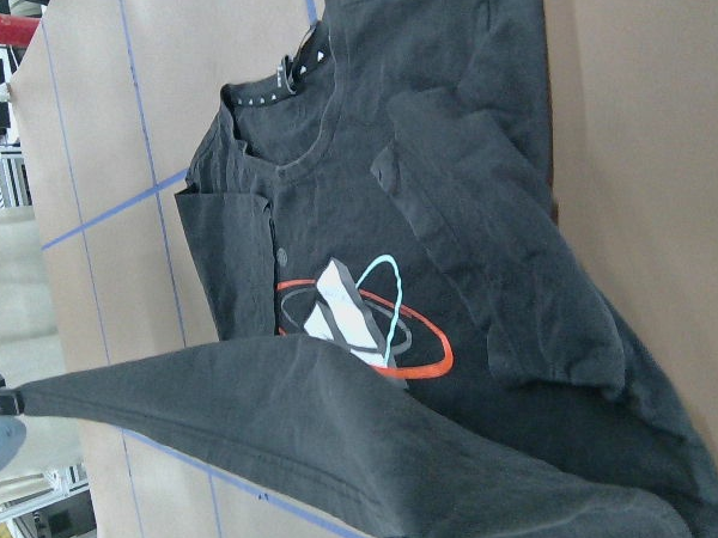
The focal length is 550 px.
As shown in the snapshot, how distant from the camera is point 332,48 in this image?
0.43 meters

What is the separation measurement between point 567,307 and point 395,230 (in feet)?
0.48

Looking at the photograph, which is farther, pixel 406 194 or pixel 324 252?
pixel 324 252

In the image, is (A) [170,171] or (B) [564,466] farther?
(A) [170,171]

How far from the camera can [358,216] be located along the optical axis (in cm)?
44.1

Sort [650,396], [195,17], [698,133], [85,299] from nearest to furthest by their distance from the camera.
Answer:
[698,133]
[650,396]
[195,17]
[85,299]

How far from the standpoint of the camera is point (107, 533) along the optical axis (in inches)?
53.37

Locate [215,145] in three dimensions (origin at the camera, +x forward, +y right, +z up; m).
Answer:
(0.598, -0.154, 0.133)

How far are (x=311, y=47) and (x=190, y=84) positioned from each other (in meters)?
0.24

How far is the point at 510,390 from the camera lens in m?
0.36

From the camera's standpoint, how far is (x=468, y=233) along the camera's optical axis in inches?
14.14

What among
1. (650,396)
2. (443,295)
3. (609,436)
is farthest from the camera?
(443,295)

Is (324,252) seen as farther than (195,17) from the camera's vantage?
No

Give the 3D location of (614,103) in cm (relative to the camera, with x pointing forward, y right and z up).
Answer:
(28.1, 13.1, 8.5)

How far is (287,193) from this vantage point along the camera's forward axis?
20.17 inches

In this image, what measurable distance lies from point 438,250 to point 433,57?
0.13 metres

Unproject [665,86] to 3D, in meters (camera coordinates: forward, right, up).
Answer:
(0.262, 0.146, 0.087)

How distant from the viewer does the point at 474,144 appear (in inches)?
12.47

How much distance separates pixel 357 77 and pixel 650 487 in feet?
1.09

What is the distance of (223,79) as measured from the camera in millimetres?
578

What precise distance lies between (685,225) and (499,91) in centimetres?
12.7

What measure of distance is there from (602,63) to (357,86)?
190mm

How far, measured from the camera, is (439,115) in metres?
0.34
